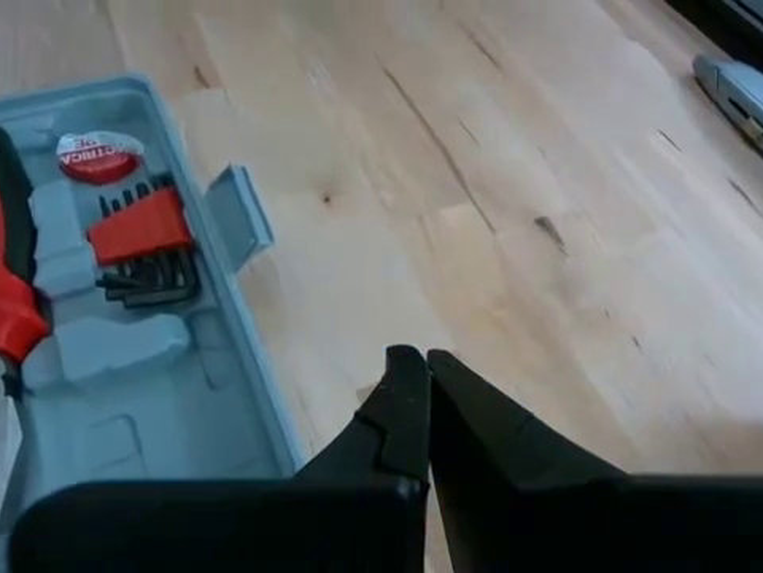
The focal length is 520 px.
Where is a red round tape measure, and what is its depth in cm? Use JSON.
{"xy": [100, 153], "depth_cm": 22.0}
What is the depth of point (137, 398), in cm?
17.2
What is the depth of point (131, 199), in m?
0.210
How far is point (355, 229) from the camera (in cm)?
22.8
